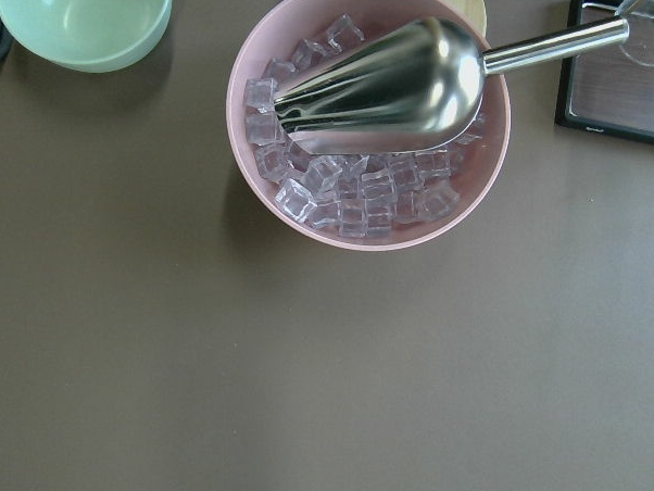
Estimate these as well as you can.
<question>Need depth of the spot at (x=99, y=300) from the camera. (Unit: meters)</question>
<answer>0.415</answer>
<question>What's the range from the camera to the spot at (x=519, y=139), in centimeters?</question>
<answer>44.8</answer>
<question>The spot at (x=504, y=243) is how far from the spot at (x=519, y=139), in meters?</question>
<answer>0.096</answer>
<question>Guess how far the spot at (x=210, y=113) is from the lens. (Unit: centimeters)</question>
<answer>43.8</answer>
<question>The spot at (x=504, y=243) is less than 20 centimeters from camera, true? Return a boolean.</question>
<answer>False</answer>
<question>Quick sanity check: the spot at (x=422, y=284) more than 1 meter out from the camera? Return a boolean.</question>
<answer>False</answer>
